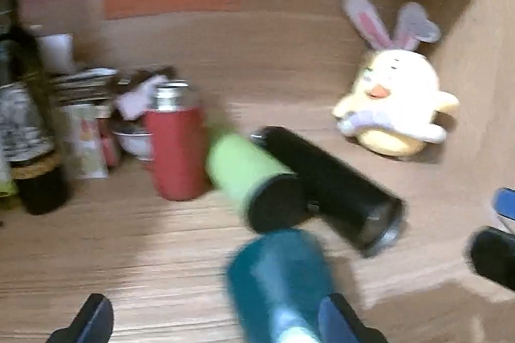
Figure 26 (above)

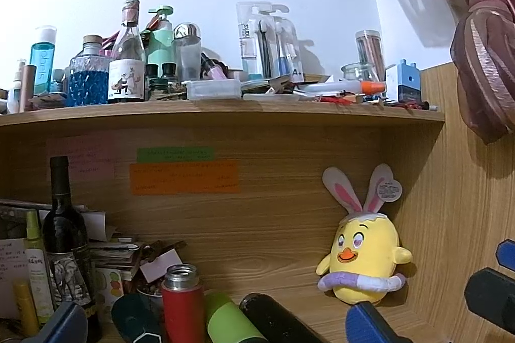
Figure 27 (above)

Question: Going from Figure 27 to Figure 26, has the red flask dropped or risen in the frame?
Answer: risen

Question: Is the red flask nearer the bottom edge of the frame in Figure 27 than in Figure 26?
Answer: yes

